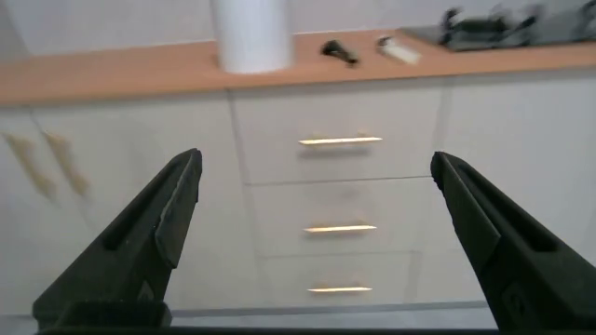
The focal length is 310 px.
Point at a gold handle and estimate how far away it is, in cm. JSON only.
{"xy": [59, 143], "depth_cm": 61.4}
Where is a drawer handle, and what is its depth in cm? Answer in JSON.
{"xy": [352, 288], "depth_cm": 85.6}
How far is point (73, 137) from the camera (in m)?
0.608
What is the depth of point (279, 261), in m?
0.799
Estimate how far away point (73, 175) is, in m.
0.657
